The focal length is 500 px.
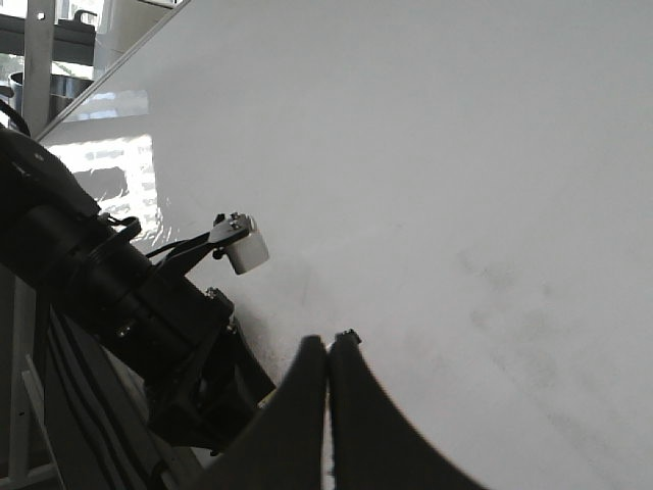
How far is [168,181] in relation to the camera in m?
0.607

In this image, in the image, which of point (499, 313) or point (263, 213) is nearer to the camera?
point (499, 313)

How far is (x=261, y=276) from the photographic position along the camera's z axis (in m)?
0.460

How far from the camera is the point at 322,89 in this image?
56.1 centimetres

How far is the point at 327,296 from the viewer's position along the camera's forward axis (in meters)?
0.415

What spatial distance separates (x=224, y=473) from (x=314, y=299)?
1.170 feet

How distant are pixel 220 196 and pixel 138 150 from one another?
0.205 meters

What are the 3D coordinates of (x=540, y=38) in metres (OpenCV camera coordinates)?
(0.186, -0.174, 0.448)

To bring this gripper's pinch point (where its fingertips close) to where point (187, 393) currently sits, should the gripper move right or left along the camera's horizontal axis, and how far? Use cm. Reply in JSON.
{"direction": "left", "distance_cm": 7.9}

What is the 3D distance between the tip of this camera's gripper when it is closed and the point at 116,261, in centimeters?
21.5

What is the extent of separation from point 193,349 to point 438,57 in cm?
36.7

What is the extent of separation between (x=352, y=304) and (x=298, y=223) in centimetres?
11.1

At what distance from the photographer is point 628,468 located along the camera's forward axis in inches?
10.62

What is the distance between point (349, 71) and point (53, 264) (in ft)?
1.243

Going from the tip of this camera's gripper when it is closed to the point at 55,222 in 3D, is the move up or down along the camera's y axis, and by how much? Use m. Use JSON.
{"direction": "up", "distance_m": 0.039}

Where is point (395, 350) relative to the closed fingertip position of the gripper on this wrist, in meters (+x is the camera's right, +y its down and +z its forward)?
(0.046, 0.053, 0.246)

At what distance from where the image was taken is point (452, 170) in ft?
1.386

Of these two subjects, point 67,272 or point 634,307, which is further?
point 634,307

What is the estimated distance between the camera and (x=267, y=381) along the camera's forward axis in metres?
0.374

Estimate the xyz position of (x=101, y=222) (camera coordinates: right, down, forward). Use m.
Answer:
(-0.138, -0.007, 0.303)

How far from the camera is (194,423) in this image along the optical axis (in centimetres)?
27.9

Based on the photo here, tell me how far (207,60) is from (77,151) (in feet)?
0.800

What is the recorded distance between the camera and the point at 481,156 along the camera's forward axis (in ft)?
1.366

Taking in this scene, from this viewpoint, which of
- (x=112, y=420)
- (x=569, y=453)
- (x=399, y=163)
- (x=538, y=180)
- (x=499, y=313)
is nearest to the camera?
(x=569, y=453)

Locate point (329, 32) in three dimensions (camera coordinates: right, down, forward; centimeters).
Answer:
(-0.2, -24.6, 61.2)

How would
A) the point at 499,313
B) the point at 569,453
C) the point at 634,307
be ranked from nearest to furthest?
the point at 569,453, the point at 634,307, the point at 499,313

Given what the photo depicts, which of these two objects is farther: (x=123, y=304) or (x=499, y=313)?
(x=499, y=313)
